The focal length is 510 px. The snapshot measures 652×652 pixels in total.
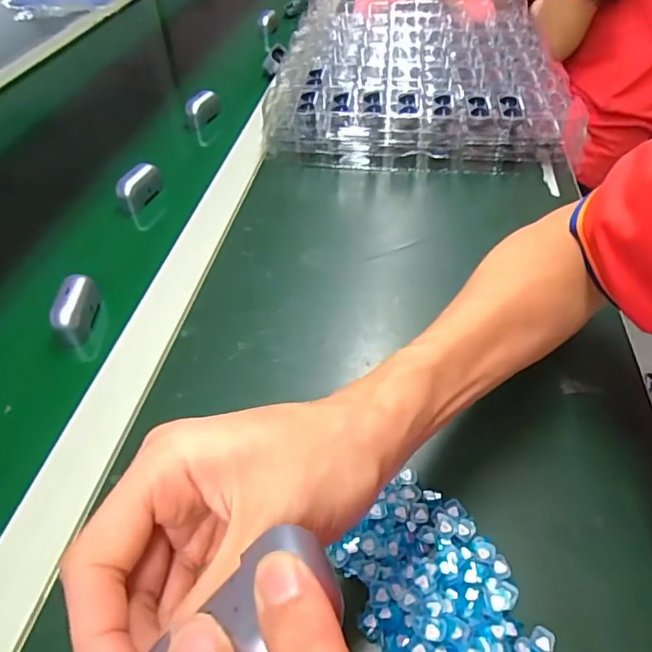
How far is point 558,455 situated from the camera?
13.01 inches

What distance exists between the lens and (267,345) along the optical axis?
395 millimetres

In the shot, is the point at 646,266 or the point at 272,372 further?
the point at 272,372

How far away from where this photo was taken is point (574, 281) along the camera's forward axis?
0.305 meters

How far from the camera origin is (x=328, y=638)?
0.103 m

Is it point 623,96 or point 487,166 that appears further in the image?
point 623,96

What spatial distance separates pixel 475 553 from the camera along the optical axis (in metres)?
0.279

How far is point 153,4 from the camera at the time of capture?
1.121 meters

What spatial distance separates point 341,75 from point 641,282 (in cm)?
53.4

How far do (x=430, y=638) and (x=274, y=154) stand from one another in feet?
1.651

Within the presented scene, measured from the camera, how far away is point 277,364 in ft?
1.258

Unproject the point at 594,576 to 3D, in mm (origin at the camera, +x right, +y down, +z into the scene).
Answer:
(143, 133, 272)

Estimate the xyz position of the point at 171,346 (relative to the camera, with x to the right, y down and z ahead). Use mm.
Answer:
(-119, 16, 396)

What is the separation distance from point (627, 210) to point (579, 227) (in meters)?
0.044

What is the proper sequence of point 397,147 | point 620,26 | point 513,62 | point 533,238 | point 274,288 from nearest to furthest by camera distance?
point 533,238
point 274,288
point 397,147
point 513,62
point 620,26

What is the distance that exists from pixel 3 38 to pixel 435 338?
1251 millimetres

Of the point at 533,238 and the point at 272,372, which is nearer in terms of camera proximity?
the point at 533,238

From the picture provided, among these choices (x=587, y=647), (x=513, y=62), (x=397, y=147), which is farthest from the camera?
(x=513, y=62)

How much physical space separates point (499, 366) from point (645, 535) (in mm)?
133

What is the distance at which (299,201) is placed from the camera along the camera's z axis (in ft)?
1.806

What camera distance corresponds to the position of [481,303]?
0.276 meters

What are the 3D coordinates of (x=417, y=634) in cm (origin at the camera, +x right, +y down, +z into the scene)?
(4.4, 14.8, 24.5)

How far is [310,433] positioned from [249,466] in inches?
0.96
